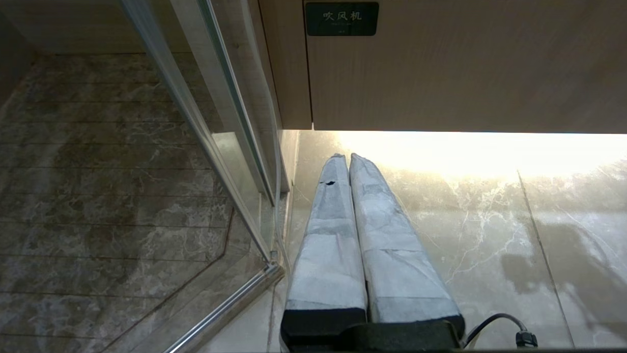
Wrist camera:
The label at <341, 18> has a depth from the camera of 43.4 cm.
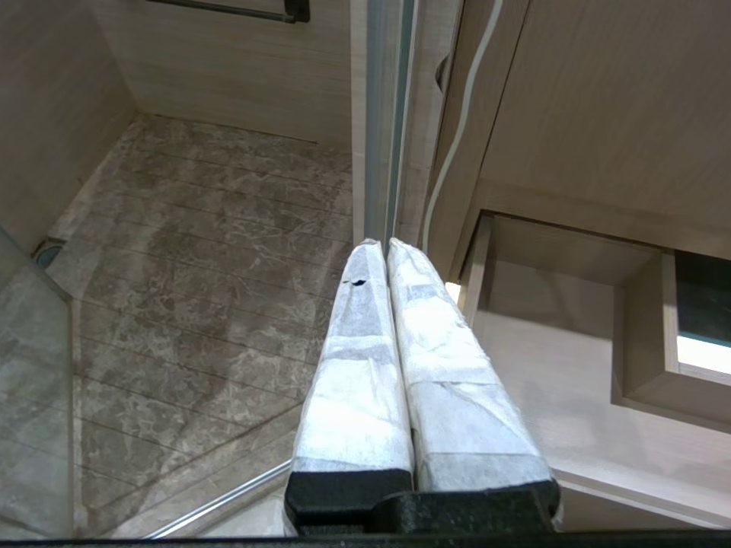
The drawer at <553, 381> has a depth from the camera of 73.3 cm.
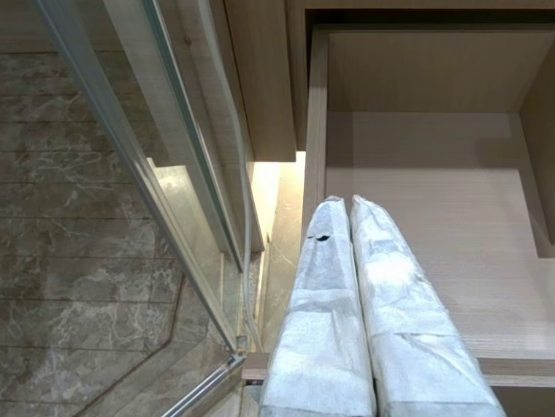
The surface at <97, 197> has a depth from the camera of 82.3 cm.
